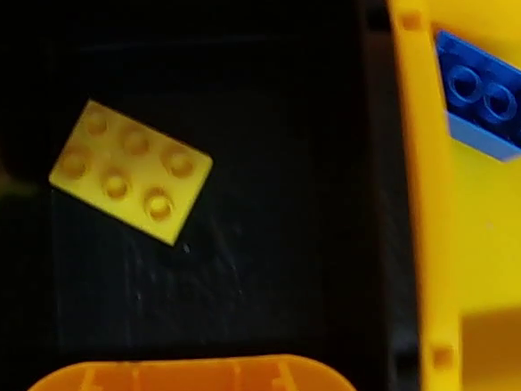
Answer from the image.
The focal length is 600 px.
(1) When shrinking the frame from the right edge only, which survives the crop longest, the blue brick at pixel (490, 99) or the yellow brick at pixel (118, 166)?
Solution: the yellow brick
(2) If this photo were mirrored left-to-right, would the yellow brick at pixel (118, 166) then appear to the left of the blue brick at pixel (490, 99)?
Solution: no
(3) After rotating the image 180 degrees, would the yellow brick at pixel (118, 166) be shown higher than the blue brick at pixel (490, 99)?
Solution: yes
